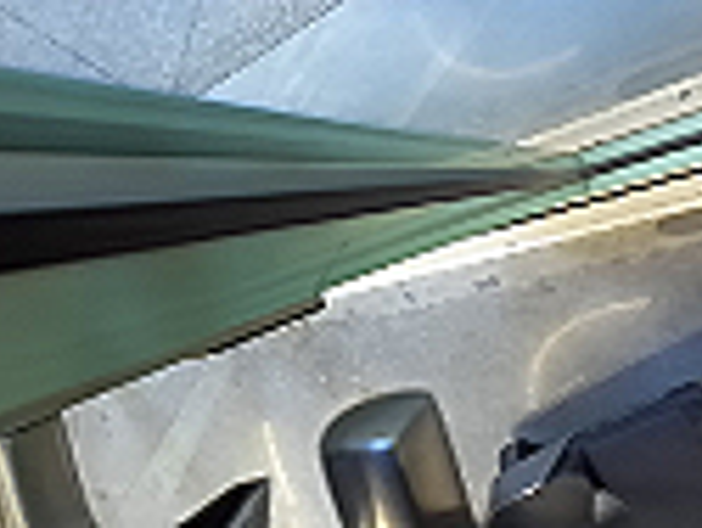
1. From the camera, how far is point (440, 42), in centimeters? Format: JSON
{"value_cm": 114.5}
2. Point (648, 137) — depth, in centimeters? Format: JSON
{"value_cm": 70.3}
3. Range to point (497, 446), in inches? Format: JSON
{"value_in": 46.3}
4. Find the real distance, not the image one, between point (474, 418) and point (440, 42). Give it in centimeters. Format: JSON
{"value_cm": 87.8}
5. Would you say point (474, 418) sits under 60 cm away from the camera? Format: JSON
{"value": false}
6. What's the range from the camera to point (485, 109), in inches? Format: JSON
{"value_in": 44.0}
